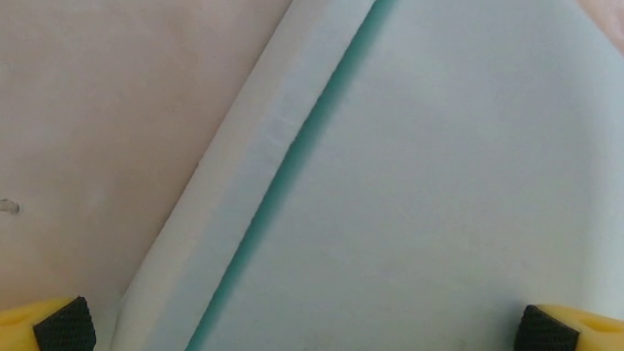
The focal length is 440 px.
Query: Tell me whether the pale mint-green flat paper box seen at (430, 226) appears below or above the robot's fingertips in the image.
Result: Above
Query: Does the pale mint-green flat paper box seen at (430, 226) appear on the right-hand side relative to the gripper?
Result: Yes
